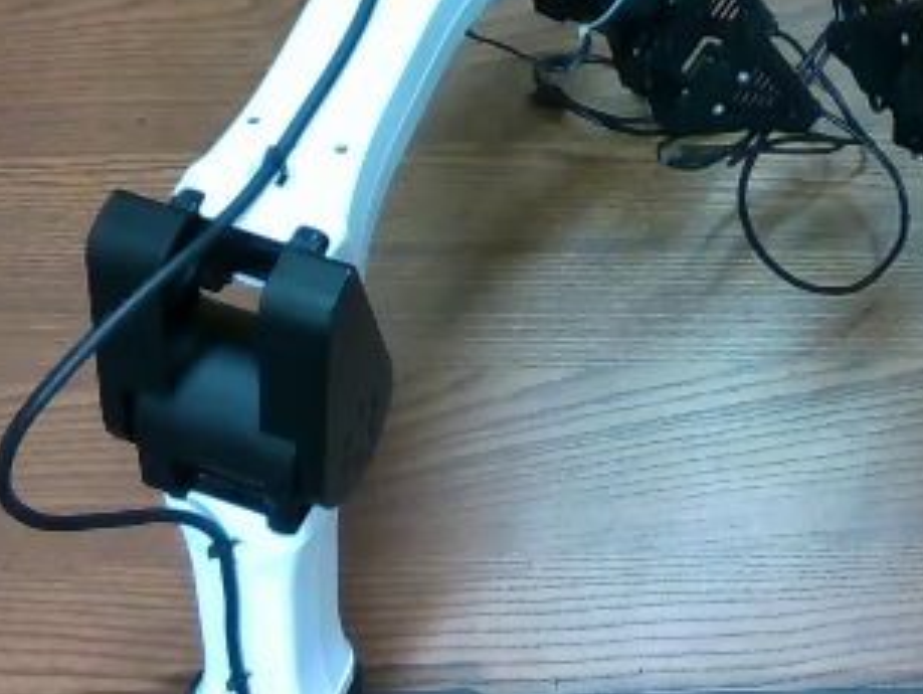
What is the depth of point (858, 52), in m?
0.719
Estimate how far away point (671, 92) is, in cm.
67.4
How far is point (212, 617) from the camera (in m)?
0.599
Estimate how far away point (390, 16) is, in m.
0.518
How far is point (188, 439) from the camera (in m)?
0.509
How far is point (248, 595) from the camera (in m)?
0.576
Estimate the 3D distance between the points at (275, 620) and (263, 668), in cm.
4.4
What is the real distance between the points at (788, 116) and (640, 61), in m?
0.082
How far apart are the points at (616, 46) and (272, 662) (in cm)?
33.1
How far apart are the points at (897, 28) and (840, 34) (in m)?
0.052
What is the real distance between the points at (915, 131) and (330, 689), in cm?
38.9
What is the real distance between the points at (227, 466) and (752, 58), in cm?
29.8
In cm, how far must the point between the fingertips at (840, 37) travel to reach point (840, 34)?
0.7
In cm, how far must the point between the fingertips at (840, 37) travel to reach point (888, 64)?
3.2
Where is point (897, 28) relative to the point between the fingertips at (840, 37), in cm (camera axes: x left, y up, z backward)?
-2.1, -0.1, 5.4
